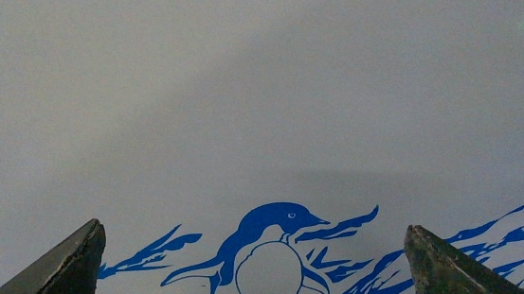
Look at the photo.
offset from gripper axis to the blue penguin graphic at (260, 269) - 1.6cm to the right / 11.0cm down.
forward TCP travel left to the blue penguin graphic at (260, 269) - 9.2cm.
